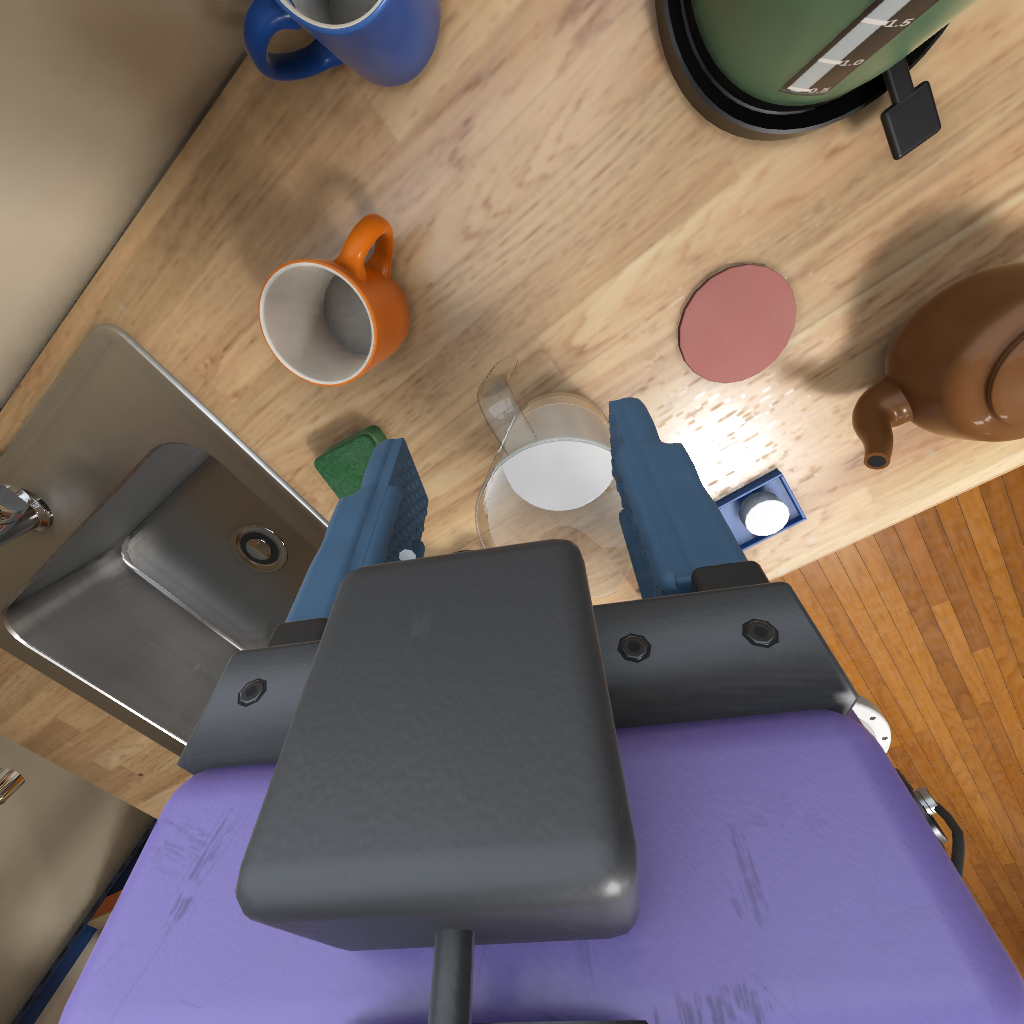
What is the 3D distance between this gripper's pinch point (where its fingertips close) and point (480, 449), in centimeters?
28.9

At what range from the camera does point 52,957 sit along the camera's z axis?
0.966m

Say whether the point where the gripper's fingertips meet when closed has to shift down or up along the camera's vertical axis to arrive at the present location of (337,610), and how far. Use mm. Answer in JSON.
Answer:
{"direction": "down", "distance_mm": 32}

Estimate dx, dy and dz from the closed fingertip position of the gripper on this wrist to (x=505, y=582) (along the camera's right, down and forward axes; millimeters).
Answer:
(-1, 28, -105)

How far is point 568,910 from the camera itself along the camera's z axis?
33 millimetres

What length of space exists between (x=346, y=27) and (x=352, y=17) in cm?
9.8

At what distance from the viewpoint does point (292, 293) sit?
1.077 ft

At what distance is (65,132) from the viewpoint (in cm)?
27.1

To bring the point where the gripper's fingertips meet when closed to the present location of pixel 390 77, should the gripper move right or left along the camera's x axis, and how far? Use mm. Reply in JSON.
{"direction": "left", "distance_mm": 79}

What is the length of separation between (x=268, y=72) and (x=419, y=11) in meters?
0.094

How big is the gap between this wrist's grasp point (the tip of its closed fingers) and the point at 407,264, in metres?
0.290

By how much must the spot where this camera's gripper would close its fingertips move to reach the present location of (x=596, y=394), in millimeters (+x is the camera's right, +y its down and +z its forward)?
(76, -85, 252)

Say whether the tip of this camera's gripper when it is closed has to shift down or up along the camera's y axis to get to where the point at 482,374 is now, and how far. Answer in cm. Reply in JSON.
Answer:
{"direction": "up", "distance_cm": 10.3}

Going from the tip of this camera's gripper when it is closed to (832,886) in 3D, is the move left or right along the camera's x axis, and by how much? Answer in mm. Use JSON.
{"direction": "right", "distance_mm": 31}

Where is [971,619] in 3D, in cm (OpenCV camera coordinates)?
(161.0, 37.7, 160.1)

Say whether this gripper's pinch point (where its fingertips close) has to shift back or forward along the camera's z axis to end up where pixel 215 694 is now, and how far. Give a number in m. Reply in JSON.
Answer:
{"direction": "back", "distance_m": 0.082}

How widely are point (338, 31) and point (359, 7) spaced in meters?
0.098

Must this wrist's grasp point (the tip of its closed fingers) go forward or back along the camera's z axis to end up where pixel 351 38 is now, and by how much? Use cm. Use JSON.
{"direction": "forward", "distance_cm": 8.2}

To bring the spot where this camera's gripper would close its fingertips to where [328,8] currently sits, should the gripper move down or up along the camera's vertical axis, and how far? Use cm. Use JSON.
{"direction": "up", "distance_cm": 30.3}

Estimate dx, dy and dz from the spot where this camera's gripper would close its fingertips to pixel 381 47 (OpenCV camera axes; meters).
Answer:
(-0.073, -0.241, 0.100)
